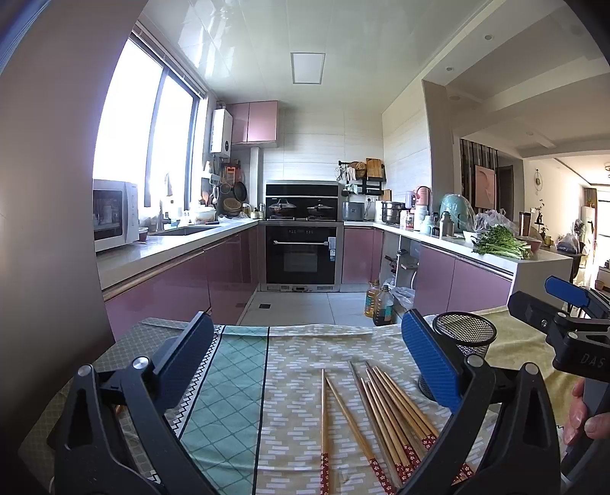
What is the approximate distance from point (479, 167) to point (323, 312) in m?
3.295

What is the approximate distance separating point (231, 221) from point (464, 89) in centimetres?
286.5

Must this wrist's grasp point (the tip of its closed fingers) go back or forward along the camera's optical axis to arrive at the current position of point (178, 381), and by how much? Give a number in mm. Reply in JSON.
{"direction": "back", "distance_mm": 66}

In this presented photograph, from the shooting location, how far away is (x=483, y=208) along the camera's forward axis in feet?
9.690

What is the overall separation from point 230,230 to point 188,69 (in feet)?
5.215

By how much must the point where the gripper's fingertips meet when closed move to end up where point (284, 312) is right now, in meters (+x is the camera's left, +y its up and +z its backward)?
(0.199, -0.559, -1.930)

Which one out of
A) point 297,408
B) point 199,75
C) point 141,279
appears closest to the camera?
point 297,408

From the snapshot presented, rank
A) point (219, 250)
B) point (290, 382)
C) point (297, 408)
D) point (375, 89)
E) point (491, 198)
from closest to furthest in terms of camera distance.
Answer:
point (297, 408) < point (290, 382) < point (219, 250) < point (375, 89) < point (491, 198)

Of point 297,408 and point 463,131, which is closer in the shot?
point 297,408

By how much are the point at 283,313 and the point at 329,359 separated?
1771mm

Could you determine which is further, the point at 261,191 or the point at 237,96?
the point at 261,191

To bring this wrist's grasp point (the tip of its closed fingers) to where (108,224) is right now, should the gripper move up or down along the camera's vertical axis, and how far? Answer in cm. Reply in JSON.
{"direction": "up", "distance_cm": 10.8}

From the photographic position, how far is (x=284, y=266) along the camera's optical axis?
2489 millimetres

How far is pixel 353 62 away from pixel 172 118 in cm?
169.0

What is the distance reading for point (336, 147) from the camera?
2.813m

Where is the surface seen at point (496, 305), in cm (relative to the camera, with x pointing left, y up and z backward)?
(-72.8, -22.9, -66.0)

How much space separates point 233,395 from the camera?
0.235 metres

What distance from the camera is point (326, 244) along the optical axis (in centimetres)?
245.2

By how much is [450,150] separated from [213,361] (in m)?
2.194

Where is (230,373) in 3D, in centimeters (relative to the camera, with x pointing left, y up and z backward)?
(10.5, -17.4, -27.4)

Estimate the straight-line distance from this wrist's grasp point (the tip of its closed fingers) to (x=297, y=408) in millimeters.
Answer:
178

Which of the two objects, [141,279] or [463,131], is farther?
[463,131]

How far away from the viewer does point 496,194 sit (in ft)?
9.822

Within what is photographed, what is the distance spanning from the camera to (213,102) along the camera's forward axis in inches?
82.80

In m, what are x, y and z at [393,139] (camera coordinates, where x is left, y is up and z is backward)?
(-1.031, 1.268, -2.460)

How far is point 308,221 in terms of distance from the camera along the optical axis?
2412mm

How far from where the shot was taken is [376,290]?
189.1 cm
